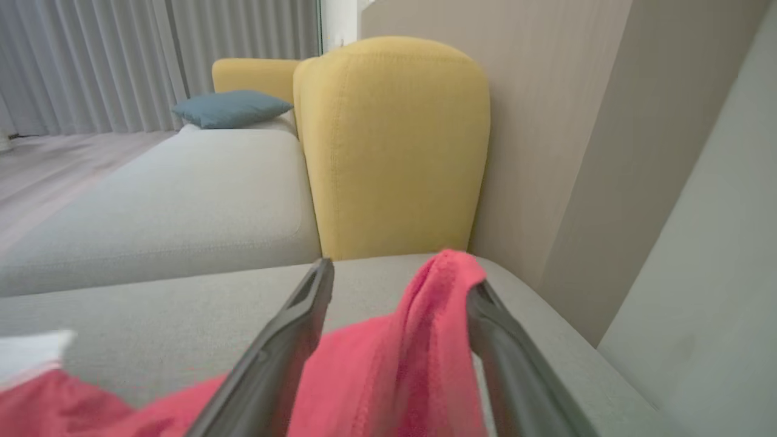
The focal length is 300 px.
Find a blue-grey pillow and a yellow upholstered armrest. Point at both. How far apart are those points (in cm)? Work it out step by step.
Blue-grey pillow: pixel (230, 110), depth ≈ 143.3 cm
Yellow upholstered armrest: pixel (260, 74), depth ≈ 235.5 cm
Difference in the image plane ≈ 74.4 cm
Depth difference = 235.5 − 143.3 = 92.2 cm
Straight-line distance = √(difference in the image plane² + depth difference²) = √(74.4² + 92.2²) = 118.5 cm
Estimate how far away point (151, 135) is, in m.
2.83
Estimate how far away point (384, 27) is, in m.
1.13
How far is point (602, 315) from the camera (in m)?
0.58
